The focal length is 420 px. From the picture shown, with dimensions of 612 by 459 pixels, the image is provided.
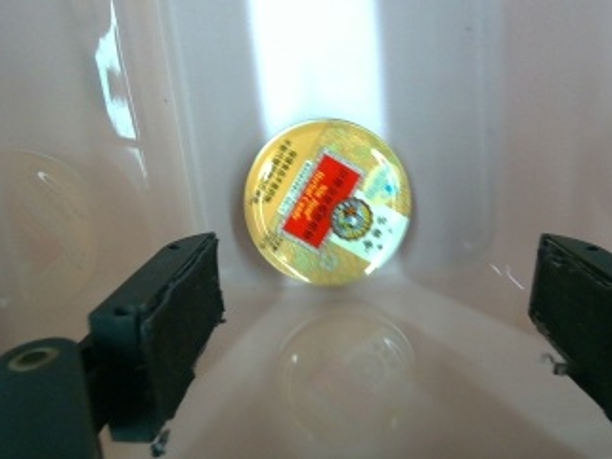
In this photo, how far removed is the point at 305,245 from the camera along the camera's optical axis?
0.176 metres

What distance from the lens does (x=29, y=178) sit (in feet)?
0.649

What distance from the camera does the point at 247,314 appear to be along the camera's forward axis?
0.207m

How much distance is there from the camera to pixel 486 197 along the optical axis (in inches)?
7.67

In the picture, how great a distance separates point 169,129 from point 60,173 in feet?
0.177

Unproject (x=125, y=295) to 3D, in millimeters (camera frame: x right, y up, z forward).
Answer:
(-28, -10, 68)

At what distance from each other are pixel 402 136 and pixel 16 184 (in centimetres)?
17.8

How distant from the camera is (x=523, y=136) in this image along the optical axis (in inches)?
7.39

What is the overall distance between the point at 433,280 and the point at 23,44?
0.696 feet

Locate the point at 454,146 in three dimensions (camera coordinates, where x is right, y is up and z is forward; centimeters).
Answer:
(7.0, 3.9, 19.0)

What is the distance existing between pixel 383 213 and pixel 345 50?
0.246ft

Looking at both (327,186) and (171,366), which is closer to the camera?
(171,366)

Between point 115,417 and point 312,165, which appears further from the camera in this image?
point 312,165

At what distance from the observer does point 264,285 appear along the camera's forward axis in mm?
203

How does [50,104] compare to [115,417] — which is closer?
[115,417]

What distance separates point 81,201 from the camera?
20.0 centimetres

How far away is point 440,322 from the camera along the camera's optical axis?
21.0 cm

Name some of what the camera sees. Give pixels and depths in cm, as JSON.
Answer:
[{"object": "round gold tin", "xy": [329, 201], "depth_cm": 17.2}]
